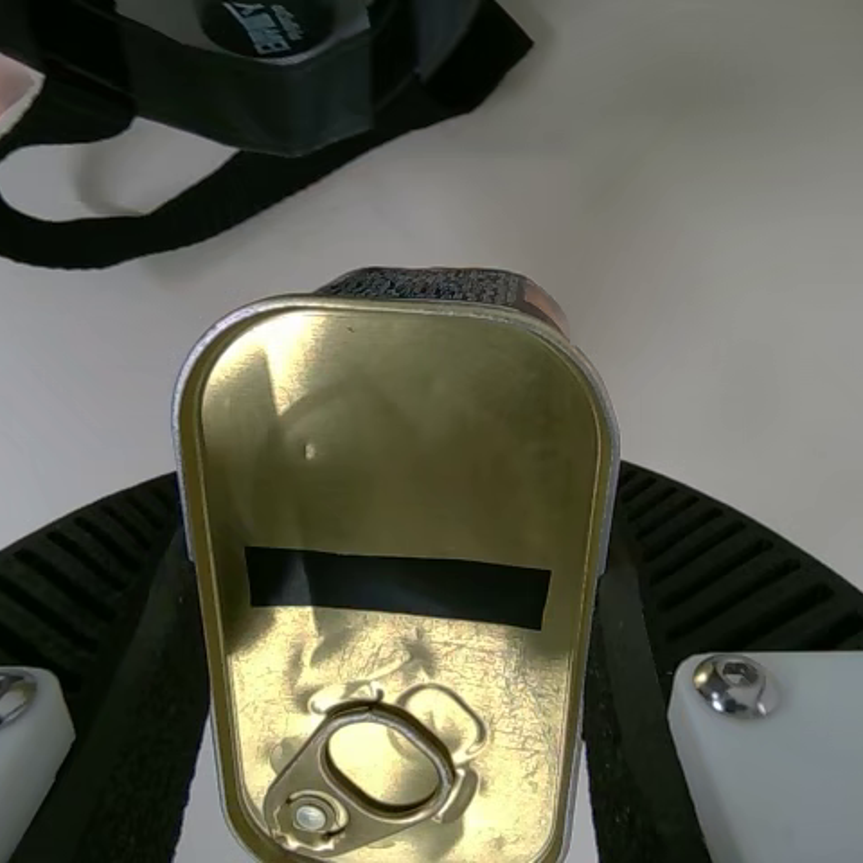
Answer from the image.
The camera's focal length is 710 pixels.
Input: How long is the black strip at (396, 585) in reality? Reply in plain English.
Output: Around 4.0 cm long.
